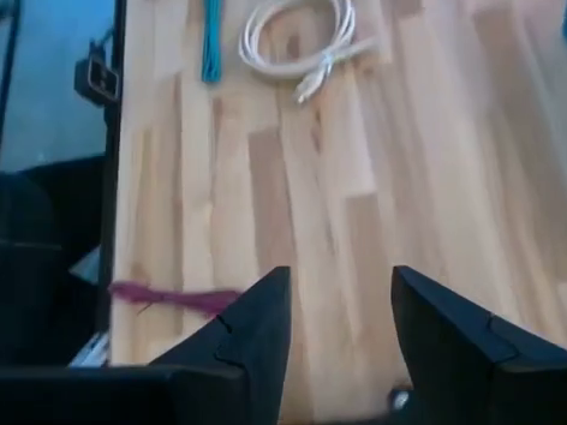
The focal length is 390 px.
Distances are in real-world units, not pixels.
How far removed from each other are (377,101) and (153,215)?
290mm

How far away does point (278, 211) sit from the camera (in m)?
0.42

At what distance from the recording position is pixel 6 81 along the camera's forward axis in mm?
2170

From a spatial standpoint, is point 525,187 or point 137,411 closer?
point 137,411

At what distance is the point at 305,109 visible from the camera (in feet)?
1.44

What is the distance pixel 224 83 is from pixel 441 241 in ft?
1.06

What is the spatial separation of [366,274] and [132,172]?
32.3 cm

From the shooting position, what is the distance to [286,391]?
0.36 metres

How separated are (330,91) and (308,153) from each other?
0.249 ft

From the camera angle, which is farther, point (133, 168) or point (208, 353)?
point (133, 168)

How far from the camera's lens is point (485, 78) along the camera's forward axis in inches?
14.68

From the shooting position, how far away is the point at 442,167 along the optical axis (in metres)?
0.36

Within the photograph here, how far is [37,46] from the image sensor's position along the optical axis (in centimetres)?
215.6

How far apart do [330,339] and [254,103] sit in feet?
0.92

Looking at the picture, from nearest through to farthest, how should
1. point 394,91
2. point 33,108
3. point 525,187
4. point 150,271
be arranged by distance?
point 525,187, point 394,91, point 150,271, point 33,108

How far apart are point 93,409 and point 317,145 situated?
1.306 feet

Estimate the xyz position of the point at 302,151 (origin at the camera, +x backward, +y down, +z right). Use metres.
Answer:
(-0.425, -0.066, 0.021)

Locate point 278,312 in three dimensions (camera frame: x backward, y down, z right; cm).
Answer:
(-8.2, 2.1, -0.1)

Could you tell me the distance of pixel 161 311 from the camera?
0.43 meters

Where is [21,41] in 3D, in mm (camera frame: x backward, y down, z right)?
(-2229, -942, -1439)

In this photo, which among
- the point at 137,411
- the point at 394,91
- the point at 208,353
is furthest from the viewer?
the point at 394,91

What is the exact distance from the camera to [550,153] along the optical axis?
33.3cm

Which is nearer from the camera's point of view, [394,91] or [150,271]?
[394,91]
